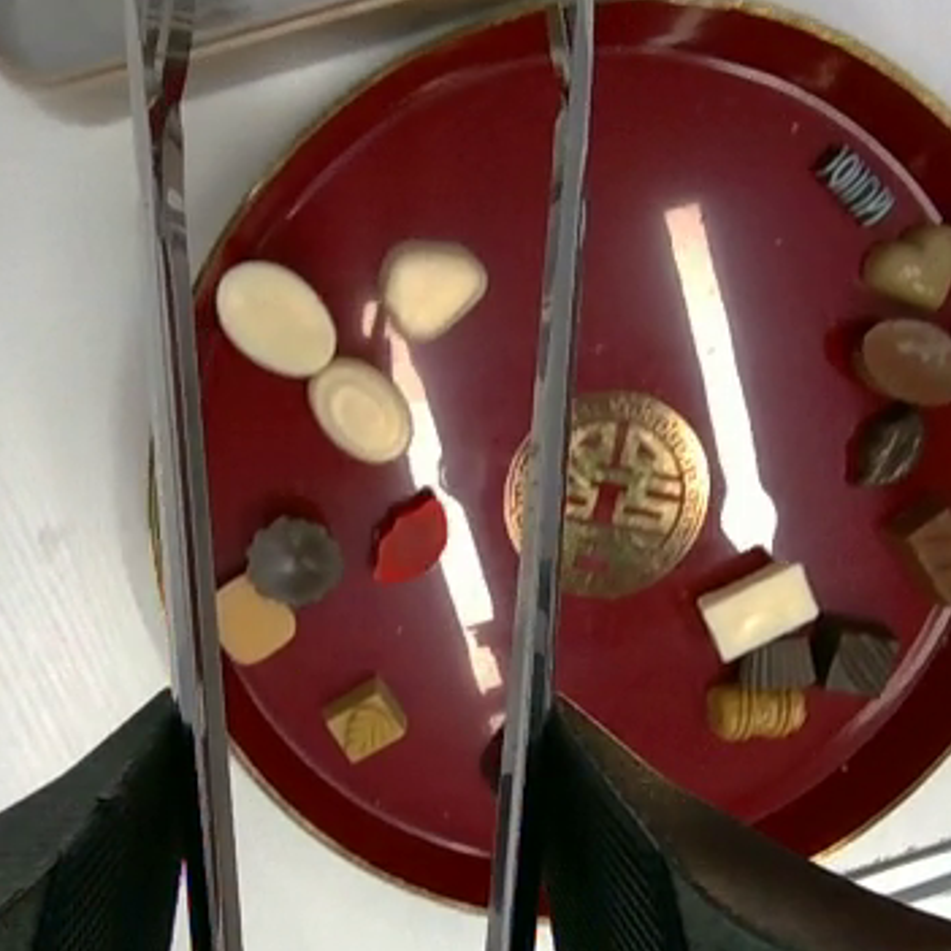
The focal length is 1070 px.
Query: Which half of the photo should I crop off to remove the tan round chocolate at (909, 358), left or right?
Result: right
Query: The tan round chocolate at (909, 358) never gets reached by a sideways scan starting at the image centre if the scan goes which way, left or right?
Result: left
